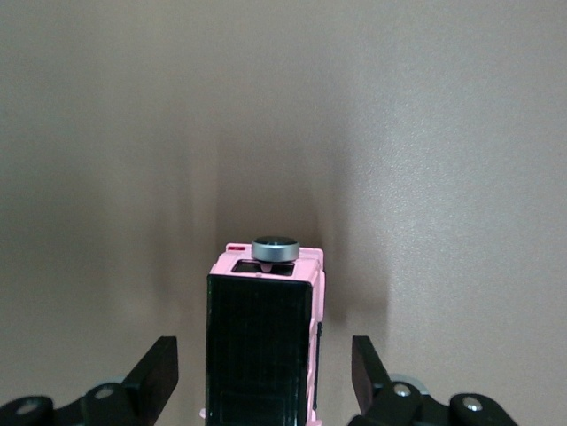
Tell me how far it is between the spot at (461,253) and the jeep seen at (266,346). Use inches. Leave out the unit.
4.1
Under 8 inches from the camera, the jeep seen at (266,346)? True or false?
True.
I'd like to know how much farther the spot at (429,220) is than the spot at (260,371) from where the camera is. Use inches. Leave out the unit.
1.5
